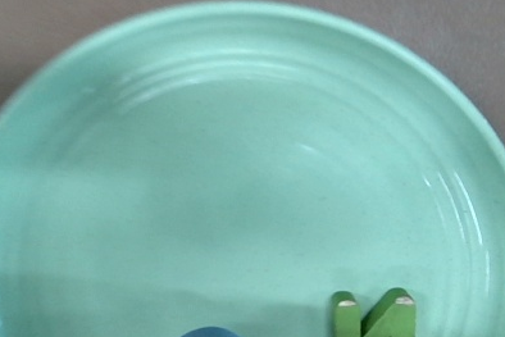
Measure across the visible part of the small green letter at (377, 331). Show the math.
Real size ≈ 2.9 cm
Edge pixels: (335, 334), (414, 330)
Size in pixels = √((414 − 335)² + (334 − 330)²) = 79 px
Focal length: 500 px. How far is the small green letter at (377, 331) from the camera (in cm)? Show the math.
Depth = focal length × real size ÷ size in pixels = 500 × 2.9 ÷ 79 = 18.4 cm
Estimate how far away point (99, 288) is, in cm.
18.7
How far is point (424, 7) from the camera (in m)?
0.164
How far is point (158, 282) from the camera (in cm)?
18.6
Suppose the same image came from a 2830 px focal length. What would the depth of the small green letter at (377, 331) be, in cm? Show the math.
Depth = focal length × real size ÷ size in pixels = 2830 × 2.9 ÷ 79 = 103.9 cm
